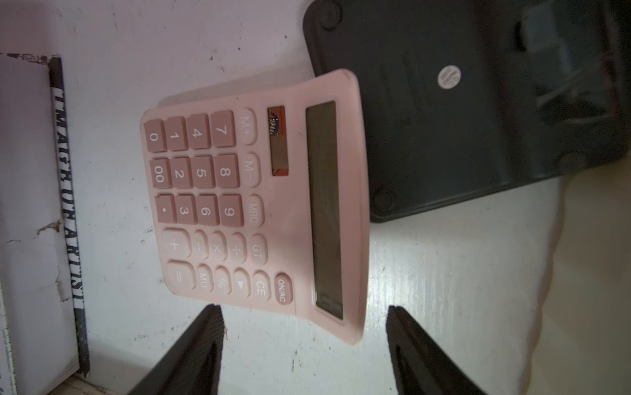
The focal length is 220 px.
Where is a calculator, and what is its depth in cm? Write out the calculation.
Location: (257, 169)
Edges: (247, 94), (276, 312)
Apparent size = √((276 - 247)² + (312 - 94)²) = 220 px
Actual size ≈ 11.1 cm
Depth = focal length · actual size / apparent size = 220 · 11.1 / 220 = 11.1 cm
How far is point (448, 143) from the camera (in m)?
0.106
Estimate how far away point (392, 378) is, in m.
0.155
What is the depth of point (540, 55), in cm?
8.6
